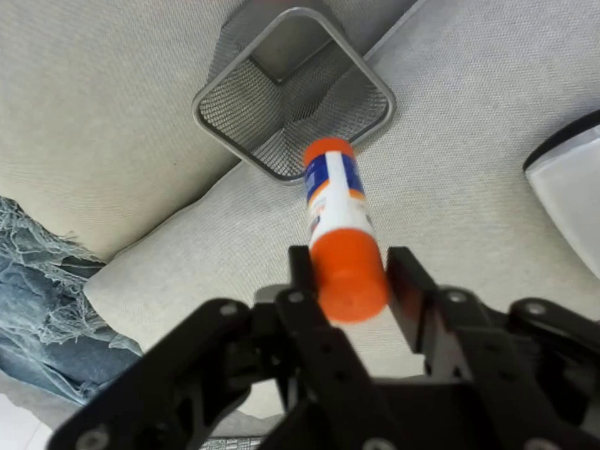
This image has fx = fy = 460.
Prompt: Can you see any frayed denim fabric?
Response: Yes, there is frayed blue denim at the left side of the view.

Prompt: What depth does the camera see the spot at (285, 49) at in centimetres? Number only.
Response: 33.6

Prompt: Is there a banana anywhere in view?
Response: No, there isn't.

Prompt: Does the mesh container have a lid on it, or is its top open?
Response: The mesh container's top is open.

Prompt: camera distance: the spot at (49, 300) less than the spot at (190, 355)? (yes/no)
Response: No

Prompt: Pick the farther one: the glue stick at (339, 206) or the spot at (269, 131).
Response: spot at (269, 131)

Prompt: What's farther from the viewpoint: the spot at (59, 100) or the spot at (292, 293)?
Response: spot at (59, 100)

